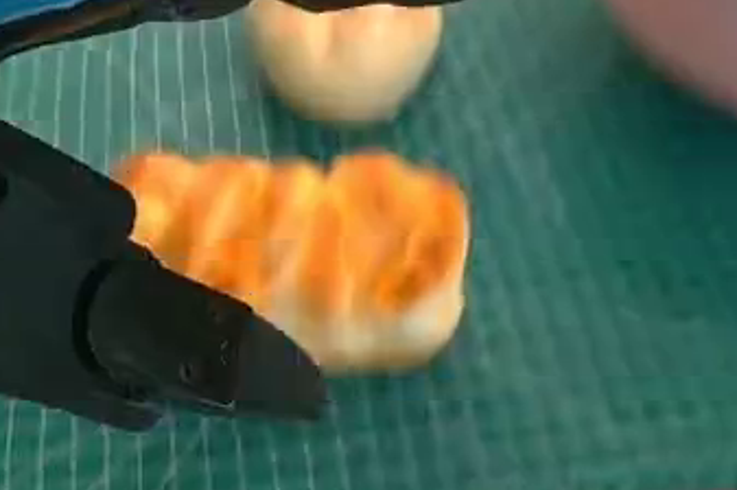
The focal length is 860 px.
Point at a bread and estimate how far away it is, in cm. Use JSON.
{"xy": [346, 68], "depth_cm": 28.6}
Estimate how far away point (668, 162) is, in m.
0.299
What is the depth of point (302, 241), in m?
0.239
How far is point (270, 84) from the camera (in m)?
0.326
